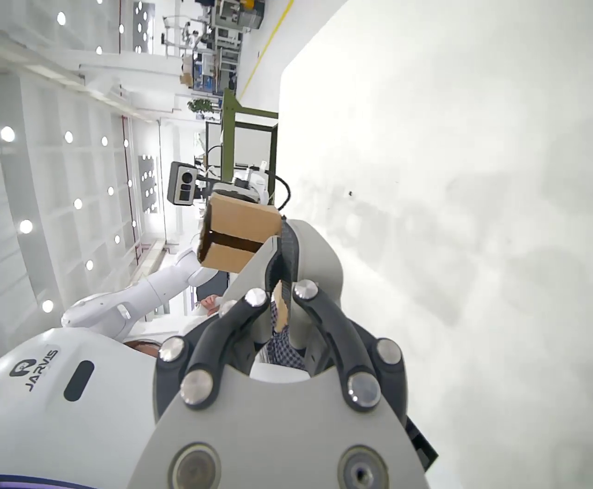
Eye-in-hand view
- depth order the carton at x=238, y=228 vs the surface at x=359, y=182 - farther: the surface at x=359, y=182
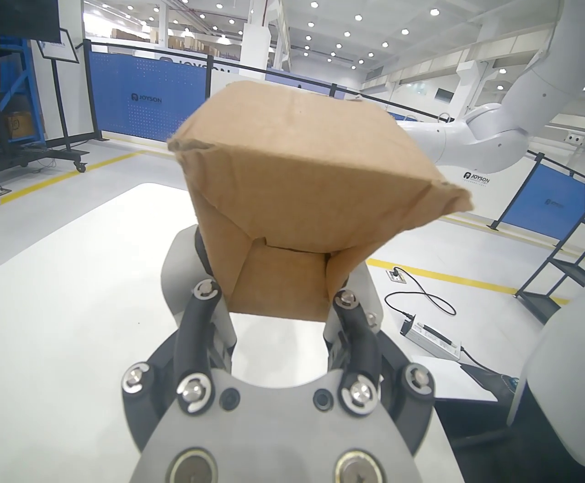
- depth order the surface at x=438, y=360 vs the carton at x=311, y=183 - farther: the surface at x=438, y=360
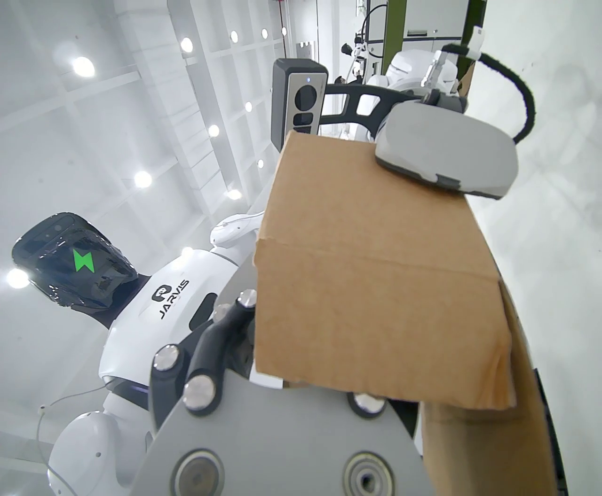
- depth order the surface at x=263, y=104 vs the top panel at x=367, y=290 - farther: the surface at x=263, y=104
